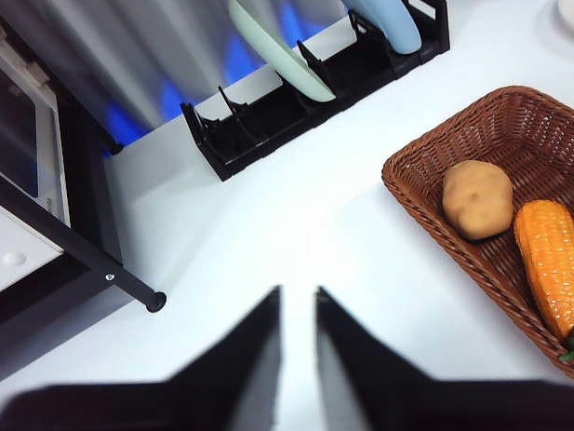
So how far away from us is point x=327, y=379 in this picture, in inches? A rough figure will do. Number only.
4

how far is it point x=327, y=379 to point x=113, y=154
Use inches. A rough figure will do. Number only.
31

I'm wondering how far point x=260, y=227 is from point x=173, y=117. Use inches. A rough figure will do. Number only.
14

